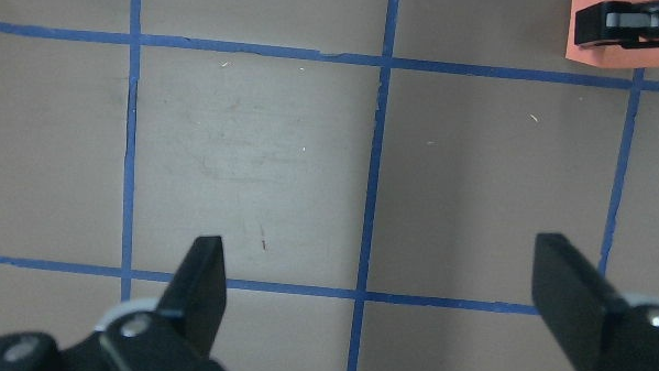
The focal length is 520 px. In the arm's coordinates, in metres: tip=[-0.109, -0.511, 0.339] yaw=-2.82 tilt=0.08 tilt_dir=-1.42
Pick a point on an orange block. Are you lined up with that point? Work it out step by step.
Orange block: pixel (602, 55)
Where the gripper would land: (357, 114)
Error right in the picture ≈ 0.201 m
Error up in the picture ≈ 0.052 m
Picture right, in the arm's axes = (cos(yaw), sin(yaw)) = (cos(-2.82), sin(-2.82)) = (-0.949, -0.316)
Picture up, in the arm's axes = (-sin(yaw), cos(yaw)) = (0.316, -0.949)
Move = error right × picture right + error up × picture up = 0.201 × (-0.949, -0.316) + 0.052 × (0.316, -0.949) = (-0.174, -0.113) m
Goal = tip + move = (-0.109, -0.511) + (-0.174, -0.113) = (-0.283, -0.624) m
Distance to move = √((-0.174)² + (-0.113)²) = 0.207 m
Lined up (within 0.02 m)? 0.207 ≥ 0.02, so no
